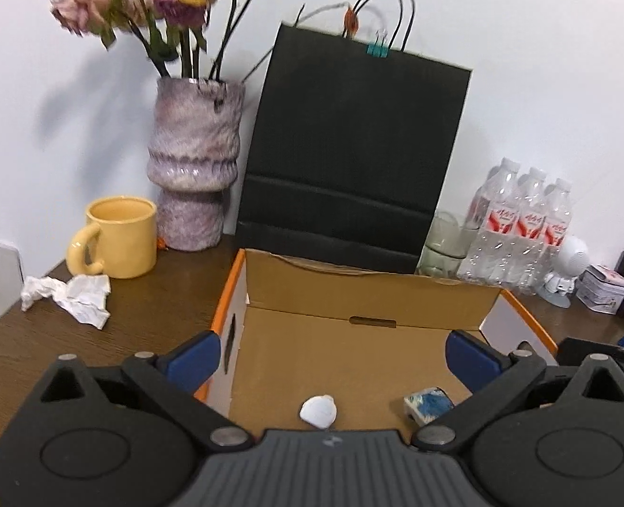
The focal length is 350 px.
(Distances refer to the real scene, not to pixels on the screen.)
The direct distance between the spot at pixel x=434, y=251 and the spot at pixel x=301, y=425 works out to 37 cm.
The segment joining the spot at pixel x=515, y=185 and the spot at pixel x=595, y=235 has a length of 28 cm.
As far as I can tell, the spot at pixel x=539, y=282 is 57 cm from the camera.
In this image, the depth of the spot at pixel x=465, y=237 is roughly 55 cm.
Looking through the camera, the spot at pixel x=515, y=185 is about 51 cm away.
From the camera's viewpoint, the closer of the spot at pixel x=301, y=425 and the spot at pixel x=434, y=251 is the spot at pixel x=301, y=425.
